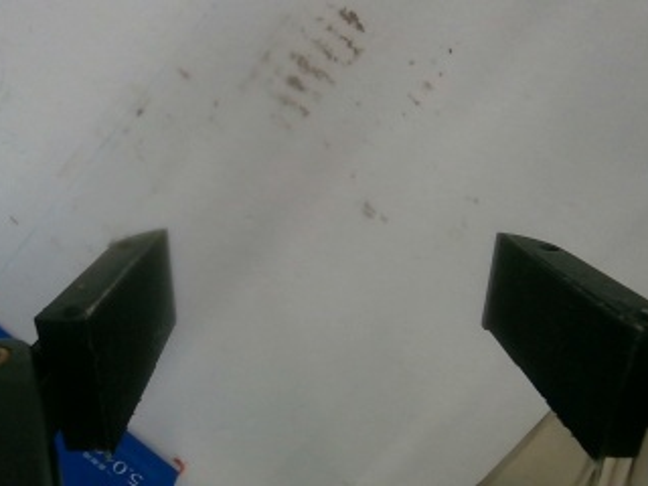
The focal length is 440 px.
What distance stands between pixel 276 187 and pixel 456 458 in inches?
7.61

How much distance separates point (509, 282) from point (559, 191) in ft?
0.620

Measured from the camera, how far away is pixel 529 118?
252 millimetres

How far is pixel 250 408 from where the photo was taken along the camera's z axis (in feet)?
0.831

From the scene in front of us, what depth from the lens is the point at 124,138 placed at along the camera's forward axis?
23.1 centimetres

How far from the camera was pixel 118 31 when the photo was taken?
0.226m

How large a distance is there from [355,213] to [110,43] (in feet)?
0.530

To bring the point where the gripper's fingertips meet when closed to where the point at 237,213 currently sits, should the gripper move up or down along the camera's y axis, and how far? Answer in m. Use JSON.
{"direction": "up", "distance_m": 0.024}

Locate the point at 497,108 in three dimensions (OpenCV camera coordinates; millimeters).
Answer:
(94, -74, 250)

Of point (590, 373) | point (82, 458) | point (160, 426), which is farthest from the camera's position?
point (160, 426)

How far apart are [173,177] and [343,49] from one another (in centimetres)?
11.5

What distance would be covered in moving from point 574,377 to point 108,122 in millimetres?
237

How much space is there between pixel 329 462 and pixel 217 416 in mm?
72

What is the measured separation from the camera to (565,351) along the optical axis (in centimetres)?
8.1

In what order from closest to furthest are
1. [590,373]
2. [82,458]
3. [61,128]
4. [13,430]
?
[13,430] → [590,373] → [82,458] → [61,128]

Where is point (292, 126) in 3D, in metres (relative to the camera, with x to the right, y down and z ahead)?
(-0.018, -0.064, 0.240)

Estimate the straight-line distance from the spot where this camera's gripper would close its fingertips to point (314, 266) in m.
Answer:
0.135

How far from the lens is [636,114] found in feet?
0.844

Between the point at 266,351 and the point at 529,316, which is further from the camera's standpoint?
the point at 266,351

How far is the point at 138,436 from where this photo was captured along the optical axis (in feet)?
0.816

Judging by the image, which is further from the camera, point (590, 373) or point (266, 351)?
point (266, 351)

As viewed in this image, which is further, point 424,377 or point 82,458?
point 424,377

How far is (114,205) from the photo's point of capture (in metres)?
0.234

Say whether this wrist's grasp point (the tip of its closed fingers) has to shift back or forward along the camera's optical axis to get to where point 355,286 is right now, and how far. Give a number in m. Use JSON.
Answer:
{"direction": "forward", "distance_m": 0.138}

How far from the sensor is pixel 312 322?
25.2 cm

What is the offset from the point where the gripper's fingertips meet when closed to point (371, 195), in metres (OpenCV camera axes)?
(0.026, -0.034, 0.134)

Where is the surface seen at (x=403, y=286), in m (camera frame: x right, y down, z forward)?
(0.045, 0.025, 0.255)
